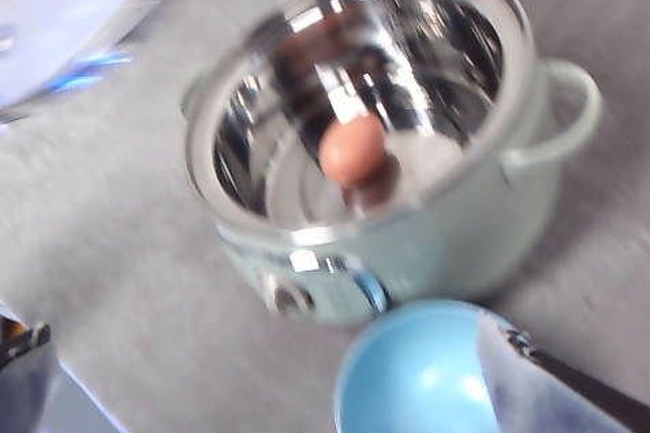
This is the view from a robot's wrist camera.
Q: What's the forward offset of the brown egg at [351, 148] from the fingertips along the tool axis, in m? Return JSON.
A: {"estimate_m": 0.314}
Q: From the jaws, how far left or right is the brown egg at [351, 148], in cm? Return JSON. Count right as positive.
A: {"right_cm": 5.7}
